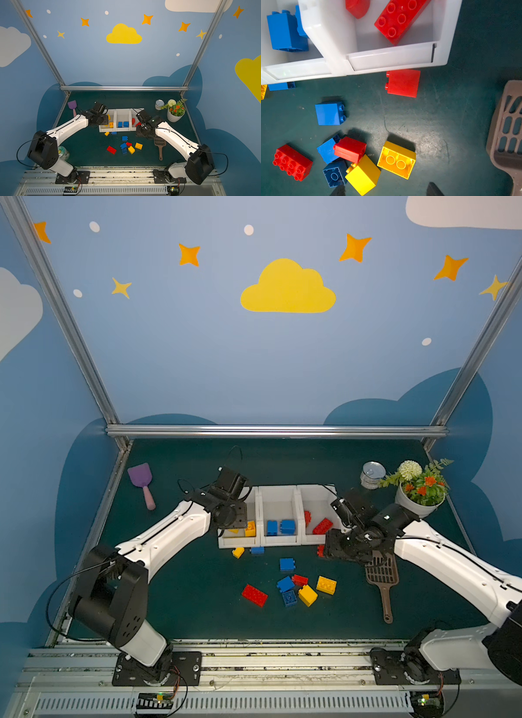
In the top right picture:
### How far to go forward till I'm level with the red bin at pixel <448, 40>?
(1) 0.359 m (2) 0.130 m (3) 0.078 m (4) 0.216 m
(3)

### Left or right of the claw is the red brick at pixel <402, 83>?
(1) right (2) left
(1)

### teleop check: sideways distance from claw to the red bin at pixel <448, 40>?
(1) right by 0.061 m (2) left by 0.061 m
(1)

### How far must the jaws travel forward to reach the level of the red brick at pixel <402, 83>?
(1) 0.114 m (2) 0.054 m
(1)

